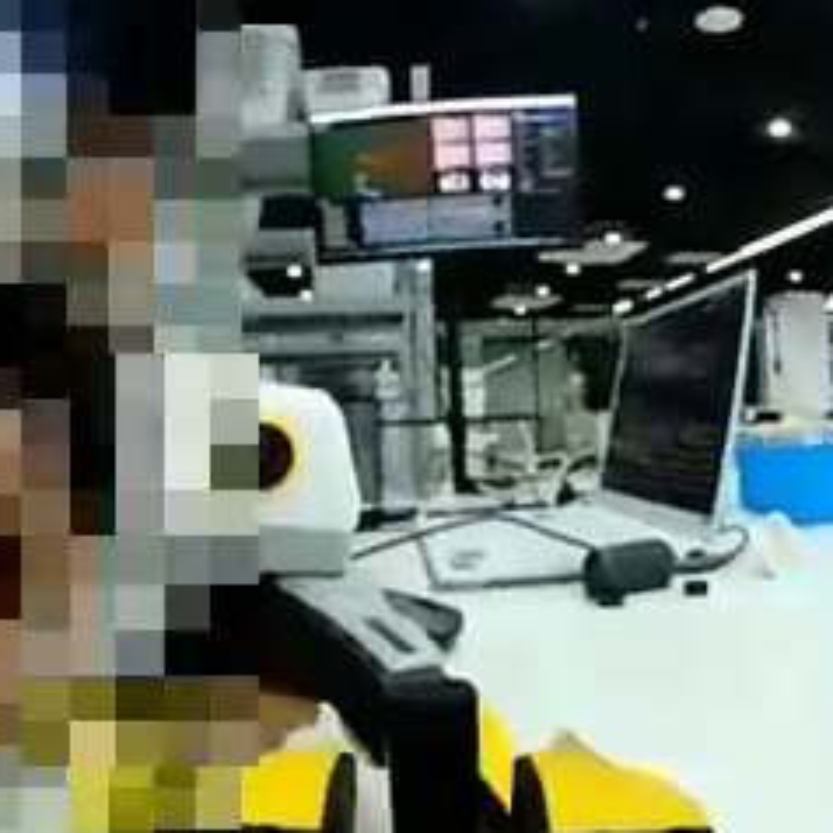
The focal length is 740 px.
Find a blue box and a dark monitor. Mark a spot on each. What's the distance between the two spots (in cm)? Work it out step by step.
Blue box: pixel (806, 481), depth ≈ 83.8 cm
Dark monitor: pixel (477, 169), depth ≈ 157.2 cm
Difference across the image ≈ 72.2 cm
Depth difference = 157.2 - 83.8 = 73.4 cm
Total distance = sqrt(difference across the image^2 + depth difference^2) = sqrt(72.2^2 + 73.4^2) = 103.0 cm
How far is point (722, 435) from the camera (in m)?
0.637
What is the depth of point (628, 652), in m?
0.433
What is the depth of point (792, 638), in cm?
43.7
